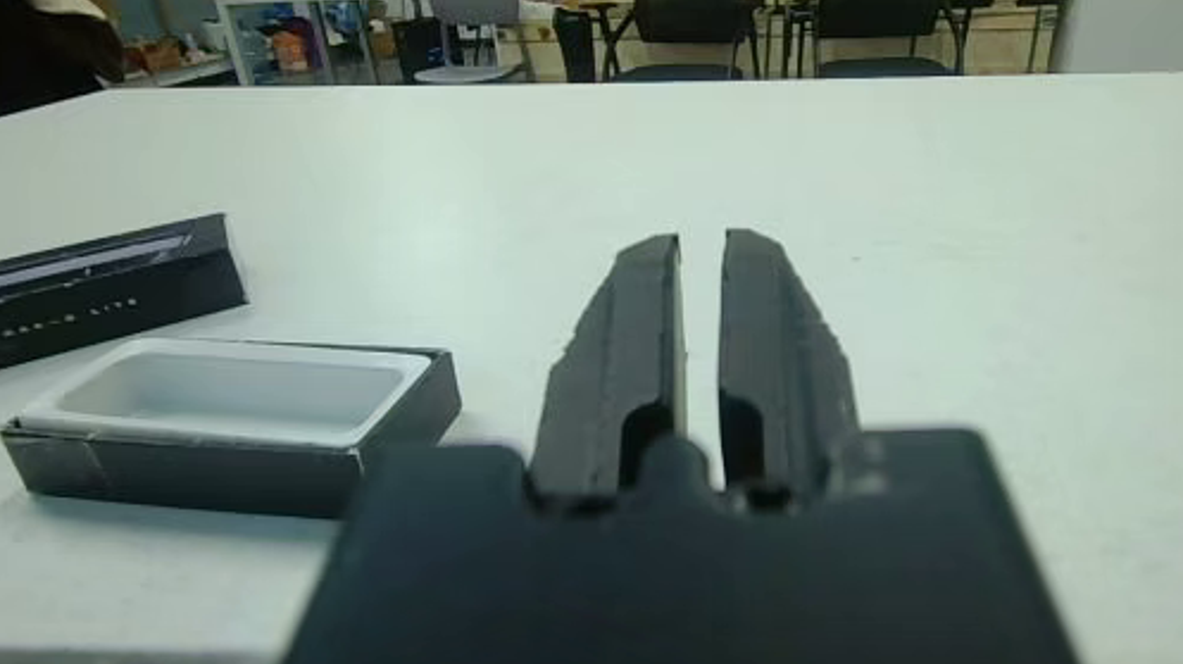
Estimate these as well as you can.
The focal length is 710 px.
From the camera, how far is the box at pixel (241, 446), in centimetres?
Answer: I'd say 16.8 centimetres.
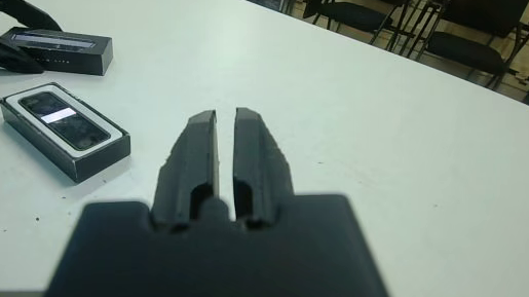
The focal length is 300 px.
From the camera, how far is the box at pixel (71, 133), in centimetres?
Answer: I'd say 23.1 centimetres.
